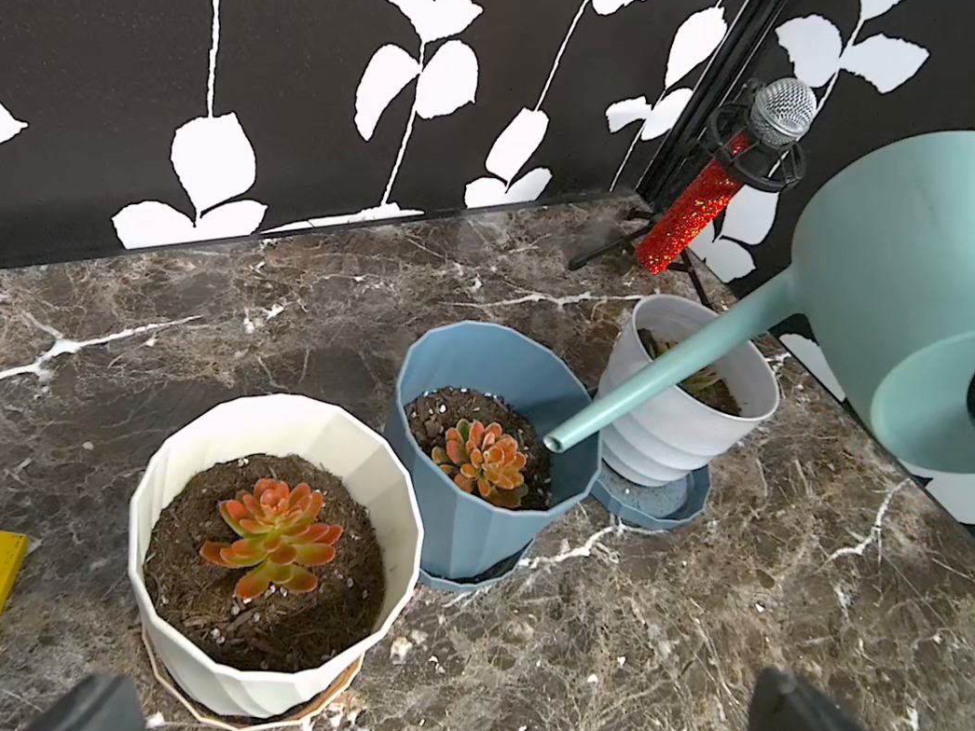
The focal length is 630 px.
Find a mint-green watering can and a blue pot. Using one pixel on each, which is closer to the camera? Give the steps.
Mint-green watering can: pixel (941, 278), depth: about 30.1 cm
Blue pot: pixel (470, 355), depth: about 44.4 cm
Comparison: 30.1 < 44.4
Closer to the camera: mint-green watering can
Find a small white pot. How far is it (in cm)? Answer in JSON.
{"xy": [252, 425], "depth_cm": 34.5}
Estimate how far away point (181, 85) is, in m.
0.494
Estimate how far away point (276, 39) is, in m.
0.508
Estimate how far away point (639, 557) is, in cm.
51.0
